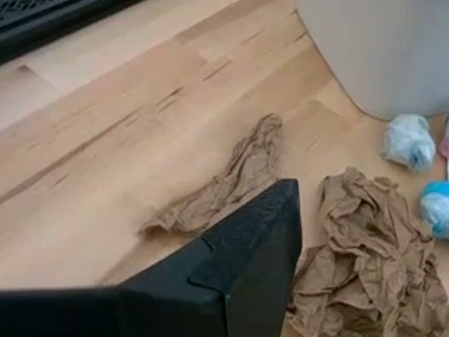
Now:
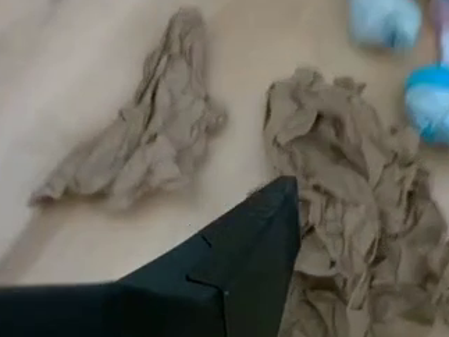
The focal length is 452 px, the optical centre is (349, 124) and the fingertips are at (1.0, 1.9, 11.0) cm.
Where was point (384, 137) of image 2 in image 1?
[410, 220]
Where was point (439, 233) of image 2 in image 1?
[444, 300]
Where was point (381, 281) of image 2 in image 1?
[405, 320]
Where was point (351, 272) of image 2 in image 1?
[386, 306]
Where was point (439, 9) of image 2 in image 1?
out of view
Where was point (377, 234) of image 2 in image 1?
[405, 283]
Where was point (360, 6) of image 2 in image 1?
[394, 132]
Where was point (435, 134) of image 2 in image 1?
[443, 230]
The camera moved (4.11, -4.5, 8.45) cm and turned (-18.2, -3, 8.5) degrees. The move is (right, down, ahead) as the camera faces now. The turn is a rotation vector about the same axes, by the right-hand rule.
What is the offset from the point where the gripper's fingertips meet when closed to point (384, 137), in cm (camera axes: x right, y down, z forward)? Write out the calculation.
Match in image 1: (410, 220)
Lens distortion: small
Corrected for the turn = (410, 220) rotated by (18.2, 3, -8.5) degrees = (436, 64)
Shift in y = 64 − 137 = -73 px
Pixels from centre = 64 − 124 = -60 px
Depth = (focal length × move down − pixels from centre × move ahead) / shift = (452 × (-4.5) − (-60) × 8.45) / (-73) = (-2034 − (-507)) / (-73) = -1527 / (-73) = 20.9 cm
Right of the camera = (x − centre x) × depth / focal length = (384 − 349) × 20.9 / 452 = 1.6 cm
Down from the camera = (y − centre y) × depth / focal length = (137 − 124) × 20.9 / 452 = 0.6 cm
Offset = (right, down, depth) − fingertips = (1.6, 0.6, 20.9) − (1.0, 1.9, 11.0) = (0.6, -1.3, 9.9) cm
Between the fingers? no
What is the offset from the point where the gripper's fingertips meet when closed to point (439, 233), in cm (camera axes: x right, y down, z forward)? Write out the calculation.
Match in image 1: (444, 300)
Lens distortion: small
Corrected for the turn = (444, 300) rotated by (18.2, 3, -8.5) degrees = (476, 133)
Shift in y = 133 − 233 = -100 px
Pixels from centre = 133 − 124 = 9 px
Depth = (focal length × move down − pixels from centre × move ahead) / shift = (452 × (-4.5) − 9 × 8.45) / (-100) = (-2034 − 76.05) / (-100) = -2110.05 / (-100) = 21.1 cm
Right of the camera = (x − centre x) × depth / focal length = (439 − 349) × 21.1 / 452 = 4.2 cm
Down from the camera = (y − centre y) × depth / focal length = (233 − 124) × 21.1 / 452 = 5.1 cm
Offset = (right, down, depth) − fingertips = (4.2, 5.1, 21.1) − (1.0, 1.9, 11.0) = (3.2, 3.2, 10.1) cm
Between the fingers? no
